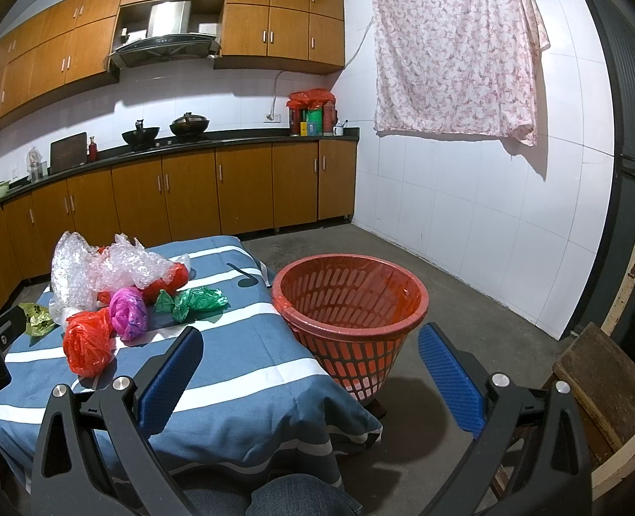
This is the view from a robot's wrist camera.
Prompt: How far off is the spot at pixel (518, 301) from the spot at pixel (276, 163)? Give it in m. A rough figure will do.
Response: 1.83

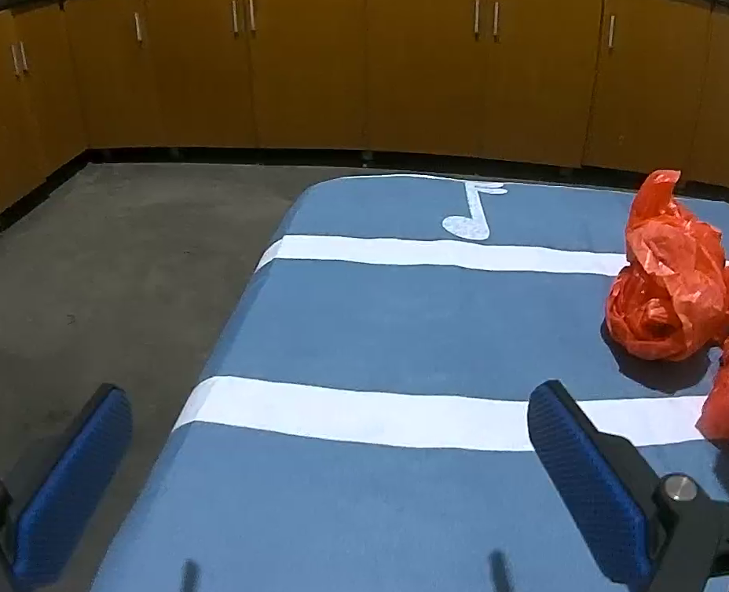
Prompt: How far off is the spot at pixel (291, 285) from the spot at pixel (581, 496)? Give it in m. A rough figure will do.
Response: 0.22

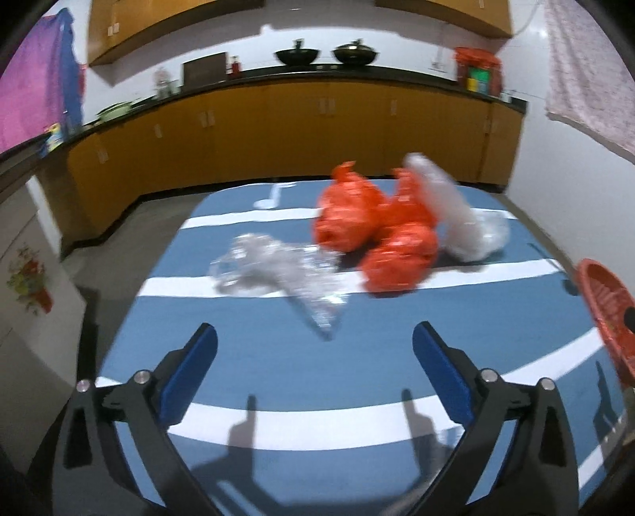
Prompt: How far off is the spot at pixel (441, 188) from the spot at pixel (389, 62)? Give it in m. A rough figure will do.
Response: 2.03

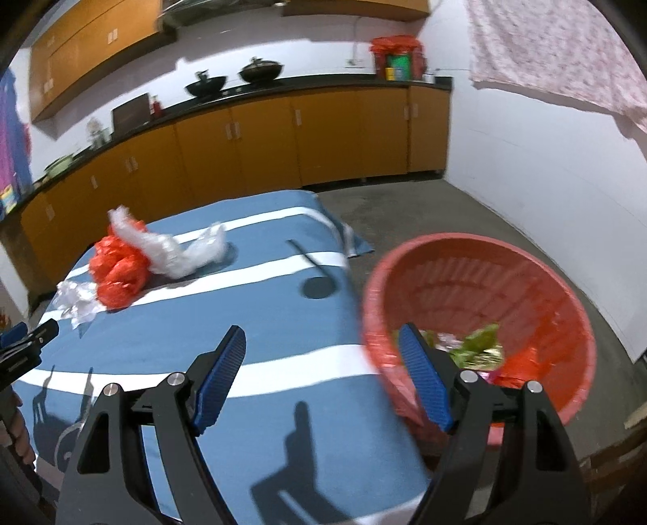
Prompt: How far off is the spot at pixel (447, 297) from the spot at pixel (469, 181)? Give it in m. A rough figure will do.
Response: 1.60

